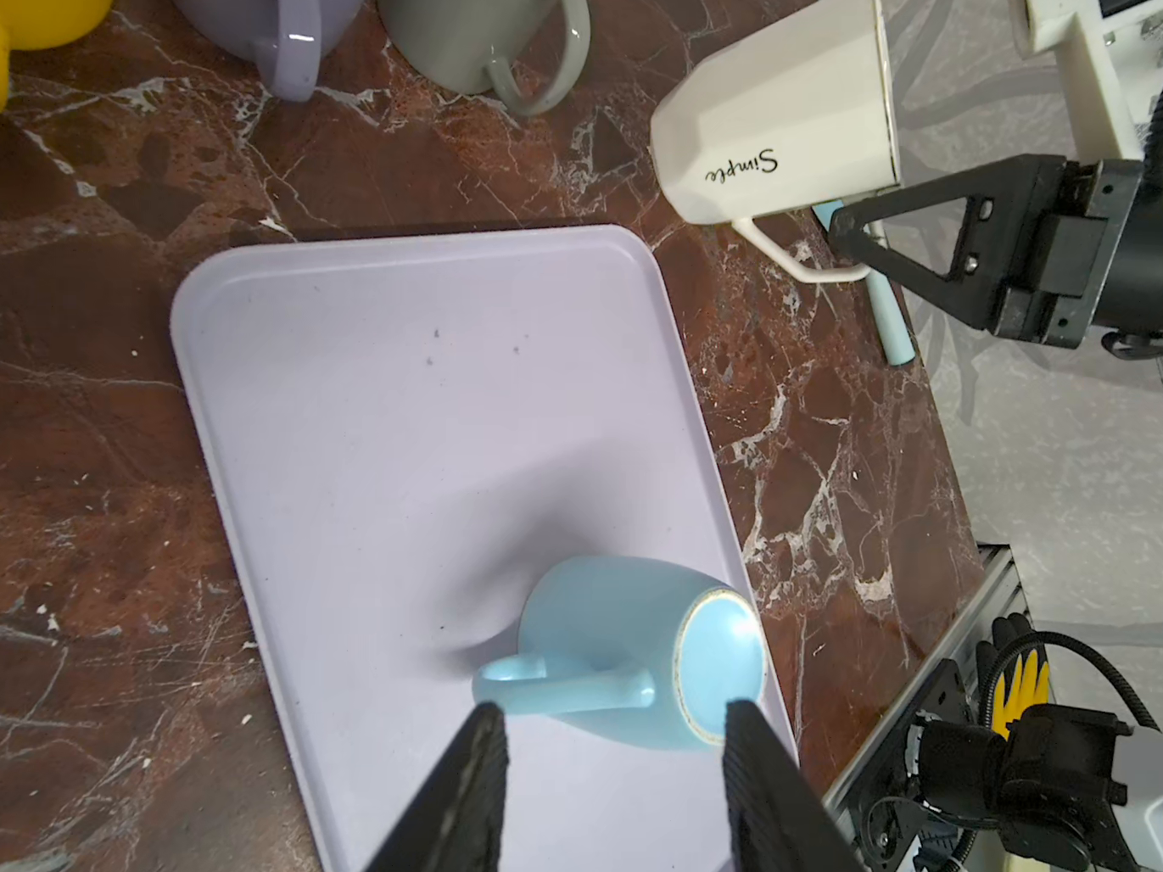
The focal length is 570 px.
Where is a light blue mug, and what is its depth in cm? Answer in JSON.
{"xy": [639, 638], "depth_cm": 23.4}
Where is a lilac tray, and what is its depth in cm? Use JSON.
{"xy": [446, 405], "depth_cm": 29.3}
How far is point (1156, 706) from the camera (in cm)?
62.1
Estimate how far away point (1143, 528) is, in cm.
59.3
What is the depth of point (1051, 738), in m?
0.40
